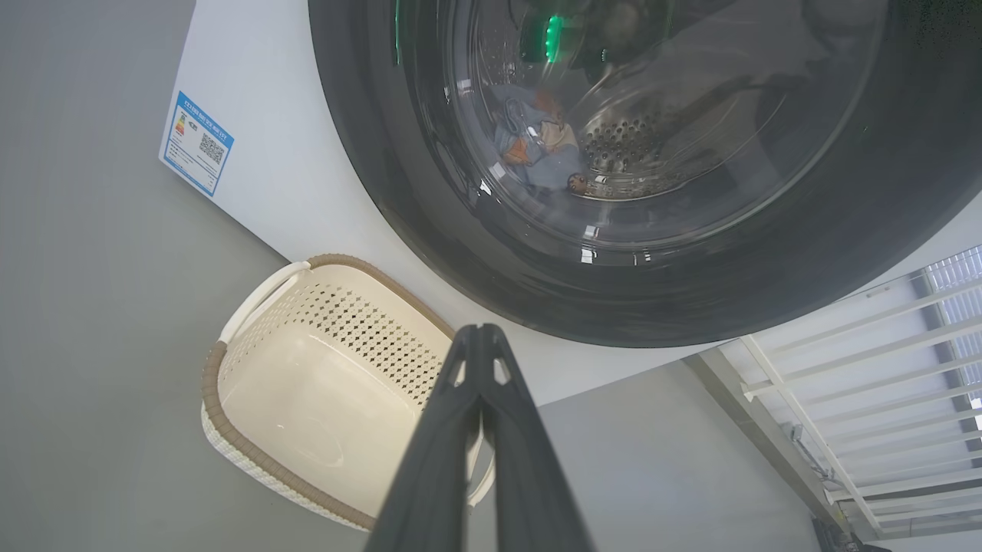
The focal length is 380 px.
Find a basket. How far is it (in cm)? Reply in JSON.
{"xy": [325, 357], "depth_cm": 47.4}
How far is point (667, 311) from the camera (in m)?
0.338
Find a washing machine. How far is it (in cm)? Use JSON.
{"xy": [427, 104], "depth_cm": 29.6}
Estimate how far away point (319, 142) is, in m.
0.353
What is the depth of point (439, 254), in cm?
35.2
